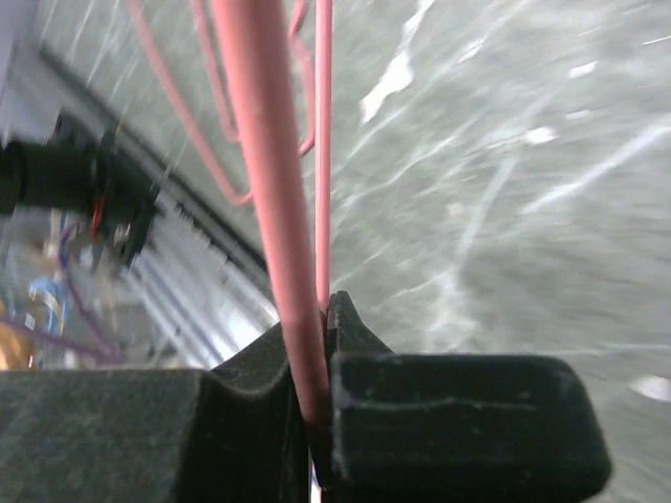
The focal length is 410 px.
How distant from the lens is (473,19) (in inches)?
7.47

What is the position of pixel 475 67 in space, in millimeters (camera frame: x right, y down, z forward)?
(61, -84, 189)

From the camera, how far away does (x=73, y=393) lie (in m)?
0.032

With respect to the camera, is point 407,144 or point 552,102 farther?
point 407,144

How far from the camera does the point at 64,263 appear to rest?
428 millimetres

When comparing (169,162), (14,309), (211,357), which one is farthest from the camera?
(14,309)

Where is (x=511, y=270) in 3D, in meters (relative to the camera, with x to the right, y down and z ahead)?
(0.073, 0.010, 0.180)

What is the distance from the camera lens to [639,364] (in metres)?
0.153

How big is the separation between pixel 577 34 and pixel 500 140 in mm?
50

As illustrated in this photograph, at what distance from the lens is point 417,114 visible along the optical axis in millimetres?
205

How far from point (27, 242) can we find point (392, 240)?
477 mm

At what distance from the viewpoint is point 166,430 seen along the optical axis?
31 mm

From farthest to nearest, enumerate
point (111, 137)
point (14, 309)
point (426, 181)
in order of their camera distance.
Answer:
point (14, 309), point (111, 137), point (426, 181)

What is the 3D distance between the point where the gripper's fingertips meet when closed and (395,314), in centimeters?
7.2

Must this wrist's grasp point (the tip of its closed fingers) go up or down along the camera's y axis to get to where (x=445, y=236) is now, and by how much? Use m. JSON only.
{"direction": "up", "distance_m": 0.023}

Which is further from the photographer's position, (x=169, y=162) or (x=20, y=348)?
(x=20, y=348)

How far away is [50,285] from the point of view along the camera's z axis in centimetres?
42.2

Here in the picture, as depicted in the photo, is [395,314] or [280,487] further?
[395,314]

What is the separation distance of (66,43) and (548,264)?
20.56 inches

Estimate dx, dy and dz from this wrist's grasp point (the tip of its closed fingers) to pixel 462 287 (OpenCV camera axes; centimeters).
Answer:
(5.9, 0.1, 4.3)

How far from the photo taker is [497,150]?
184mm

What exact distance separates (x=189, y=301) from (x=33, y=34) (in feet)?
1.435

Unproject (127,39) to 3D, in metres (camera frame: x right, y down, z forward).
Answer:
(-0.195, -0.189, 0.368)

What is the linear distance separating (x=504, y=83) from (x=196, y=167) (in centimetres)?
22.2

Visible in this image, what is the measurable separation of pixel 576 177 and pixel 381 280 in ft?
0.333

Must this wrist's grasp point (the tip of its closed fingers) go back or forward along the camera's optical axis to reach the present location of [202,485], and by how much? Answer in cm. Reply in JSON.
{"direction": "back", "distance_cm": 11.7}

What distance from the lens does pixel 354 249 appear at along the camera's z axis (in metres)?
0.227
